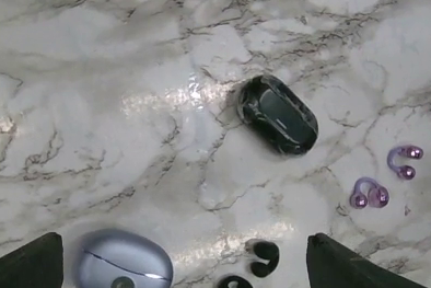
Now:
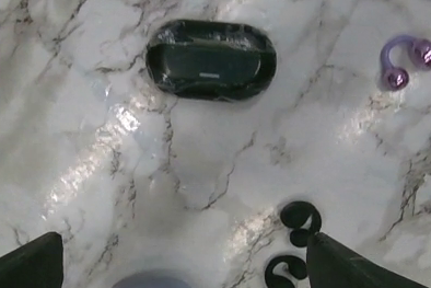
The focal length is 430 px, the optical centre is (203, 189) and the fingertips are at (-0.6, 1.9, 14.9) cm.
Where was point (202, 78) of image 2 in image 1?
[276, 122]
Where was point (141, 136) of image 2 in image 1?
[200, 132]
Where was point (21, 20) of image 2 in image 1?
[175, 0]
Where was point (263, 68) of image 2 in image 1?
[307, 142]
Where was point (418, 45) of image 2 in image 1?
[379, 188]
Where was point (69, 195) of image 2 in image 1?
[120, 136]
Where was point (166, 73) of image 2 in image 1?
[258, 103]
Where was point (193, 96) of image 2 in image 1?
[256, 129]
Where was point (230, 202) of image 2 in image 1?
[227, 216]
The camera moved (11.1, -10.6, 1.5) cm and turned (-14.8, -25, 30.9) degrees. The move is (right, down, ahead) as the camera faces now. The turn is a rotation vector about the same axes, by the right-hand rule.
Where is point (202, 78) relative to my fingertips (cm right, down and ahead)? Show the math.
In image 1: (276, 122)
Lens distortion: small
Corrected for the turn = (276, 122) rotated by (14.8, 25, -30.9) degrees = (411, -115)
Parallax in x = 411 - 202 = 209 px
Pixels from centre = 411 - 203 = 208 px
Depth = (focal length · move right - pixels from centre · move ahead) / parallax = (430 · 11.1 - 208 · 1.5) / 209 = (4773 - 312) / 209 = 4461 / 209 = 21.3 cm
Right of the camera = (x - centre x) · depth / focal length = (202 - 203) · 21.3 / 430 = 0.0 cm
Down from the camera = (y - centre y) · depth / focal length = (78 - 189) · 21.3 / 430 = -5.5 cm
From the fingertips = (right, down, depth) - fingertips = (0.0, -5.5, 21.3) - (-0.6, 1.9, 14.9) = (0.6, -7.4, 6.4) cm
Between the fingers? no
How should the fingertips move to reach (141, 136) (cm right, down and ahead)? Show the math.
In image 1: (200, 132)
Lens distortion: small
Corrected for the turn = (200, 132) rotated by (14.8, 25, -30.9) degrees = (329, -37)
Parallax in x = 329 - 141 = 188 px
Pixels from centre = 329 - 203 = 126 px
Depth = (focal length · move right - pixels from centre · move ahead) / parallax = (430 · 11.1 - 126 · 1.5) / 188 = (4773 - 189) / 188 = 4584 / 188 = 24.4 cm
Right of the camera = (x - centre x) · depth / focal length = (141 - 203) · 24.4 / 430 = -3.5 cm
Down from the camera = (y - centre y) · depth / focal length = (136 - 189) · 24.4 / 430 = -3.0 cm
From the fingertips = (right, down, depth) - fingertips = (-3.5, -3.0, 24.4) - (-0.6, 1.9, 14.9) = (-2.9, -4.9, 9.5) cm
Between the fingers? no
